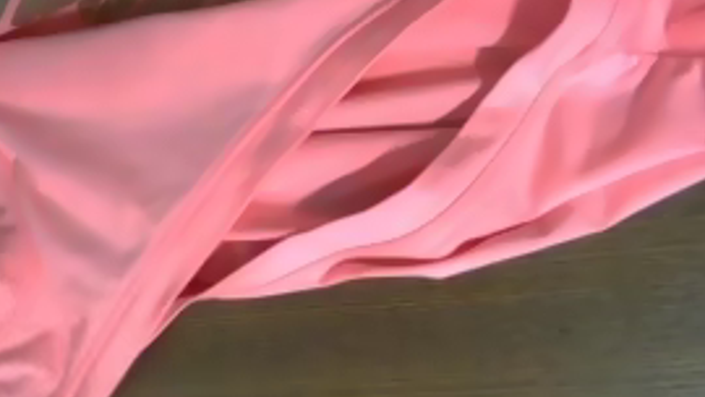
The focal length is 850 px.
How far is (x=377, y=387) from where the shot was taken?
1.068 ft

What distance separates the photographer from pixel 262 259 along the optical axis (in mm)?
319

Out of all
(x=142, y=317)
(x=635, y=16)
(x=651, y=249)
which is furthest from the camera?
(x=142, y=317)

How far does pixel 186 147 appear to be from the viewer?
0.32 meters

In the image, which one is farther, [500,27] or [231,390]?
[231,390]

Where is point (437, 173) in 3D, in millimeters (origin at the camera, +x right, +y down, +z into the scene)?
(29, -8, 300)

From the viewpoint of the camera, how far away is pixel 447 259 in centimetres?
31.2

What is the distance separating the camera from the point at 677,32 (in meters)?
0.29

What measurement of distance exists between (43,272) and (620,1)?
0.769ft

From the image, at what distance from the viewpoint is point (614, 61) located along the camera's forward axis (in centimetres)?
28.9

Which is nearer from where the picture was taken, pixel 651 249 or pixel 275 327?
pixel 651 249

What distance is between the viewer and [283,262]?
1.039ft

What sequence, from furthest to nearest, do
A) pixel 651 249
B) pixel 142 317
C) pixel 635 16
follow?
pixel 142 317 → pixel 651 249 → pixel 635 16

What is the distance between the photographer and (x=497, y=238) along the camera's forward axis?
0.31 meters

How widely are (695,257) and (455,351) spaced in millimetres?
91

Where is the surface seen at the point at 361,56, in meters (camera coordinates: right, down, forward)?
(0.003, -0.050, 0.304)

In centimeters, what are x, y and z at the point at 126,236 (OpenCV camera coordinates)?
(-8.8, 1.5, 32.3)

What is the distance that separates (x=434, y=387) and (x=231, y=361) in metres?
0.08

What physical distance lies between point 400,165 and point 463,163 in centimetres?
2.8

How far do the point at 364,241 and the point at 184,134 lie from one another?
7.8 cm

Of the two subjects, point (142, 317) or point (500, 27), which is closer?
point (500, 27)

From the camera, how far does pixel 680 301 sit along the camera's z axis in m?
0.30

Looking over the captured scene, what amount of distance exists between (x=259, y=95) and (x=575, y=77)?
11.0 centimetres
